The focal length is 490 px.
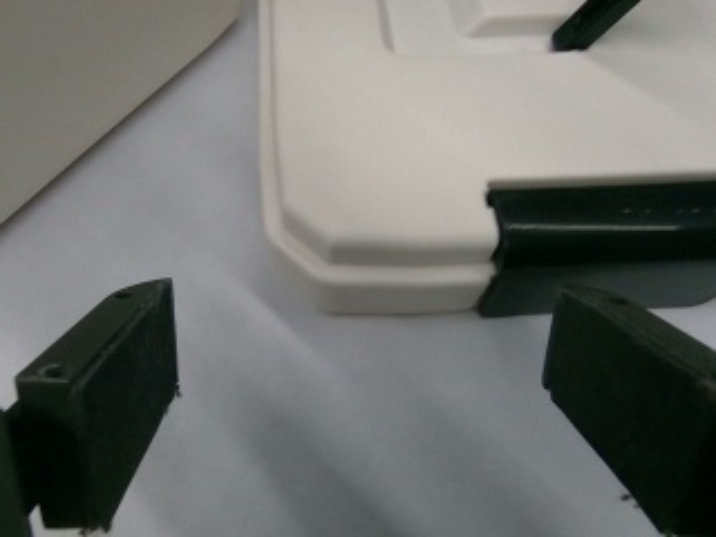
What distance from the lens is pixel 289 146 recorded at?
0.122 meters

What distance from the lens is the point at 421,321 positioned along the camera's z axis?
137 mm

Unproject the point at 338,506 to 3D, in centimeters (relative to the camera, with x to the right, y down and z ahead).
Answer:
(-0.5, 5.8, 11.7)

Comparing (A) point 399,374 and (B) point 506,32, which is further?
(B) point 506,32

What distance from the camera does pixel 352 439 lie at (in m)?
0.123

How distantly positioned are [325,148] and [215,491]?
0.089m

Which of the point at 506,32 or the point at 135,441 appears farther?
the point at 506,32

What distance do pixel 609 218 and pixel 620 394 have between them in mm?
56

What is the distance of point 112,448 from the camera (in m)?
0.067

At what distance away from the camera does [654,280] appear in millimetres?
131

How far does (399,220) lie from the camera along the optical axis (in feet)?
0.376

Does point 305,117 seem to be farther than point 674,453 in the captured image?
Yes

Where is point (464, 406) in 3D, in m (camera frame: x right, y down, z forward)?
(0.027, 0.036, 0.129)

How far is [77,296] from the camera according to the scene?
13.3 centimetres

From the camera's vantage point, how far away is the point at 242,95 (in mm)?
164

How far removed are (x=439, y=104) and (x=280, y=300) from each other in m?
0.069

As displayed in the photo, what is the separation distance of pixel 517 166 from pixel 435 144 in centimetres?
2.1

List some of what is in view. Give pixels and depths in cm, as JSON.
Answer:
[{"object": "lid latch", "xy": [627, 240], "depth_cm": 12.1}]
